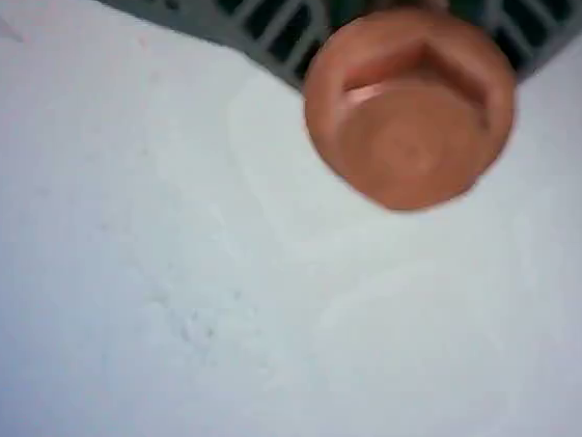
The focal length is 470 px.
Query: What distance is the point at column 38, row 309 from the camera at?
A: 22.9 cm
B: 11.0 cm
Result: A: 22.9 cm
Query: closer one? the point at column 80, row 130 / the point at column 291, row 348
A: the point at column 80, row 130
B: the point at column 291, row 348
Result: A: the point at column 80, row 130
Query: Could you estimate how far the point at column 248, row 354 is from the camera?
A: 15.0 cm
B: 46.9 cm
C: 26.5 cm
Result: C: 26.5 cm
Query: Can you measure the point at column 171, row 110 to the point at column 248, row 354?
A: 14.1 cm
B: 10.0 cm
C: 7.0 cm
Result: A: 14.1 cm
Query: Please tell me the depth of the point at column 37, row 66 as seen from the camera.
A: 50.2 cm
B: 23.2 cm
Result: B: 23.2 cm
Query: Give me the range from the camera to the point at column 162, row 363.
A: 100.3 cm
B: 24.8 cm
C: 39.6 cm
D: 63.0 cm
Result: B: 24.8 cm
Query: What is the Euclidean distance between the point at column 162, row 363 and the point at column 38, row 309?
A: 6.7 cm
B: 3.2 cm
C: 1.5 cm
D: 0.7 cm
Result: A: 6.7 cm
Query: Guess how far the point at column 171, row 110 is from the lens.
A: 116.0 cm
B: 11.9 cm
C: 25.5 cm
D: 54.3 cm
Result: C: 25.5 cm
